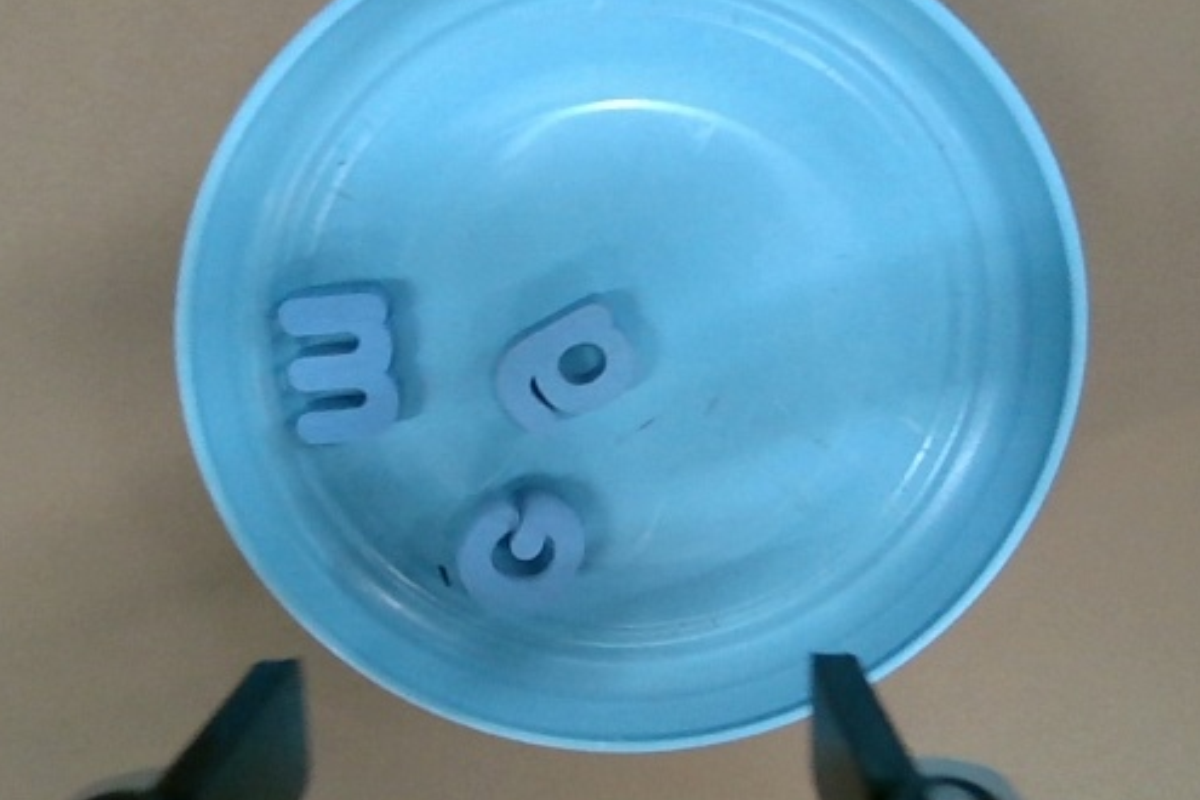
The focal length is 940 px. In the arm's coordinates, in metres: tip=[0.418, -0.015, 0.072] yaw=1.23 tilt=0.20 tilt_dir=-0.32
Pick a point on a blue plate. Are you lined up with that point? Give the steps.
Blue plate: pixel (631, 289)
Where the gripper would land: (571, 488)
Offset right in the image: about 0.016 m
Offset up in the image: about 0.051 m
Image right, in the arm's axes = (cos(yaw), sin(yaw)) = (cos(1.23), sin(1.23)) = (0.334, 0.942)
Image up, in the arm's axes = (-sin(yaw), cos(yaw)) = (-0.942, 0.334)
Move = offset right * image right + offset up * image up = 0.016 * (0.334, 0.942) + 0.051 * (-0.942, 0.334) = (-0.043, 0.032) m
Target = tip + move = (0.418, -0.015) + (-0.043, 0.032) = (0.375, 0.017) m
Length of the move = sqrt((-0.043)^2 + 0.032^2) = 0.054 m
Lined up (within 0.02 m)? 0.054 >= 0.02, so no
